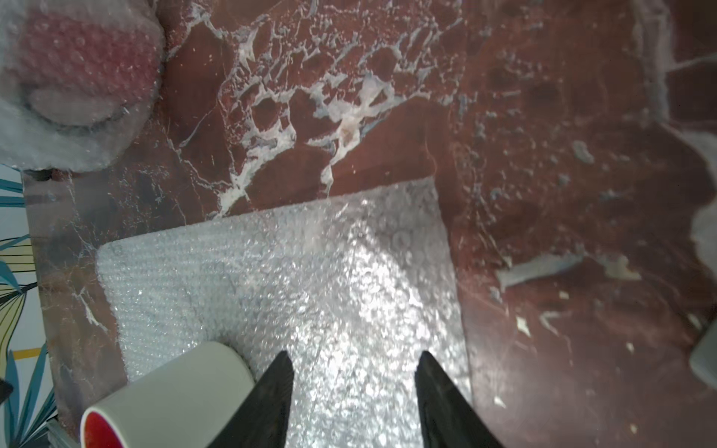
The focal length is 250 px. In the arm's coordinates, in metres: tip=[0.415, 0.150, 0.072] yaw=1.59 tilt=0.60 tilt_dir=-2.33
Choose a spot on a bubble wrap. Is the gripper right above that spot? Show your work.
Bubble wrap: at (327, 279)
Going straight down, the gripper lands at: (397, 307)
Offset right in the image ≈ -0.048 m
Offset up in the image ≈ 0.010 m
Image right, in the arm's axes = (cos(yaw), sin(yaw)) = (cos(1.59), sin(1.59)) = (-0.019, 1.000)
Image up, in the arm's axes = (-sin(yaw), cos(yaw)) = (-1.000, -0.019)
Move = offset right × image right + offset up × image up = -0.048 × (-0.019, 1.000) + 0.010 × (-1.000, -0.019) = (-0.009, -0.048) m
Target = tip + move = (0.415, 0.150) + (-0.009, -0.048) = (0.406, 0.102) m
Length of the move = √((-0.009)² + (-0.048)²) = 0.049 m
Lined up (within 0.02 m)? 0.049 ≥ 0.02, so no
